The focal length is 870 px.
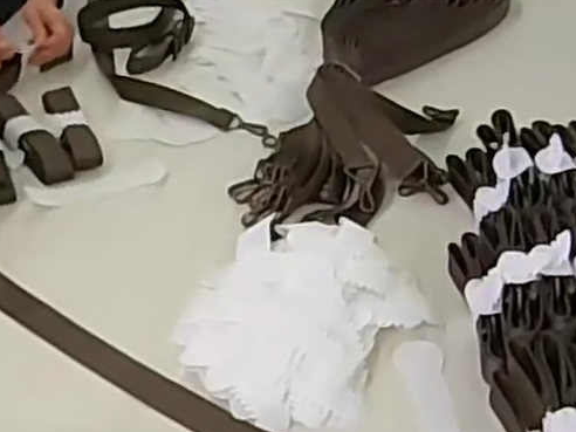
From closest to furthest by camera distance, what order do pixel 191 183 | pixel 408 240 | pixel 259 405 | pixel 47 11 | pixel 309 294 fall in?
pixel 259 405 → pixel 309 294 → pixel 408 240 → pixel 191 183 → pixel 47 11

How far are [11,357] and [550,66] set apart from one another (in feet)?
2.904

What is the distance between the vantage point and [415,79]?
1311 mm

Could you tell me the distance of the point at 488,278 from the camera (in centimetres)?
88.7

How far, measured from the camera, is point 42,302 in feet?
3.060

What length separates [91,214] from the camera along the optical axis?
106.2 cm

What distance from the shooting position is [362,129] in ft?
3.739

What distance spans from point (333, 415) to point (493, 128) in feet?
1.534

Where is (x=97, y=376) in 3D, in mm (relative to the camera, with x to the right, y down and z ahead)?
(-184, 155, 855)

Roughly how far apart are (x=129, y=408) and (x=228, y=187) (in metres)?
0.359

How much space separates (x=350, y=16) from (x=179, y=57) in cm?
29.6

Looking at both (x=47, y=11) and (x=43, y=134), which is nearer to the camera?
(x=43, y=134)

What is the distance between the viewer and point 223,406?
2.693 feet

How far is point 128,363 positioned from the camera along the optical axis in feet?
2.845

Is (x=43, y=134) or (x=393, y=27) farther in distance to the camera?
(x=393, y=27)

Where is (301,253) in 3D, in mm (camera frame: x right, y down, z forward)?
(15, 41, 954)

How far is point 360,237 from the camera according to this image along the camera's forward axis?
0.980 m

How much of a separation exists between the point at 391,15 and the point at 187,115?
43.2cm

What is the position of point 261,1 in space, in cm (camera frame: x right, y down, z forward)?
(-4.6, -37.6, 152.4)

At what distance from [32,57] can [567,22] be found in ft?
2.892

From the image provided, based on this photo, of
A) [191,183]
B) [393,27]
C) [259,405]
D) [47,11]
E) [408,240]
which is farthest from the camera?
[393,27]

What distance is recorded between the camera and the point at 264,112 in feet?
4.096
